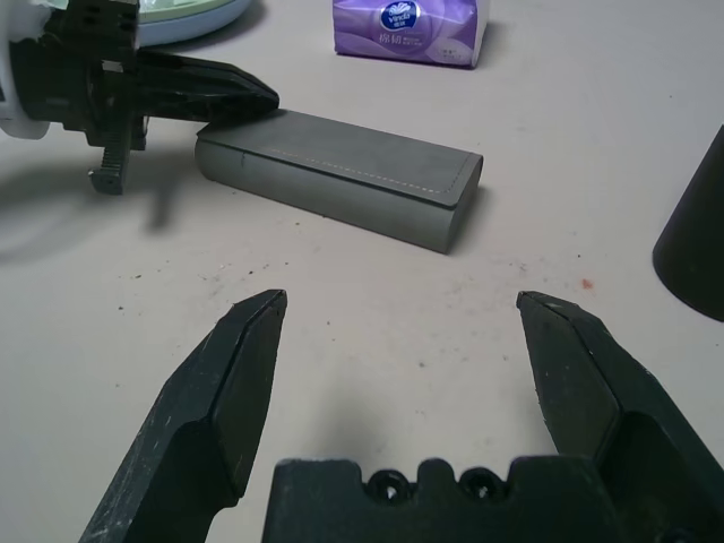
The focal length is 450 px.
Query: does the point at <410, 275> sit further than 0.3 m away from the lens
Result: No
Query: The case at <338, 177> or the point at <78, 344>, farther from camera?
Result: The case at <338, 177>
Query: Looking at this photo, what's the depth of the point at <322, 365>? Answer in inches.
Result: 6.8 in
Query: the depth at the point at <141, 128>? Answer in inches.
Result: 8.9 in
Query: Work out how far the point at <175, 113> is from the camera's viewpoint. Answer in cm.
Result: 23.1 cm
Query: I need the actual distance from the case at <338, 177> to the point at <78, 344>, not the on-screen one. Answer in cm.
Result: 13.5 cm
